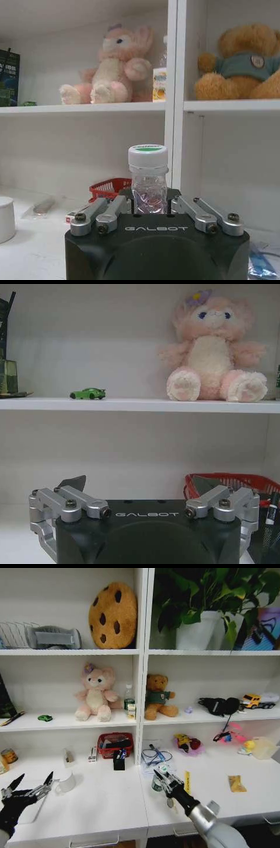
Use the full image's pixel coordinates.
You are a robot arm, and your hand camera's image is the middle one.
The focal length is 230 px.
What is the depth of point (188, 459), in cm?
70.1
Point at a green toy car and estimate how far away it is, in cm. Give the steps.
Pixel: (88, 393)
Edge pixels: (70, 394), (105, 394)
Size in the image = 105 - 70 = 35 px
True size ≈ 8.0 cm
Depth = focal length * true size / size in the image = 230 * 8.0 / 35 = 52.6 cm
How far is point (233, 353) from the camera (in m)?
0.541
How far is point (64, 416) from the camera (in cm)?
68.1
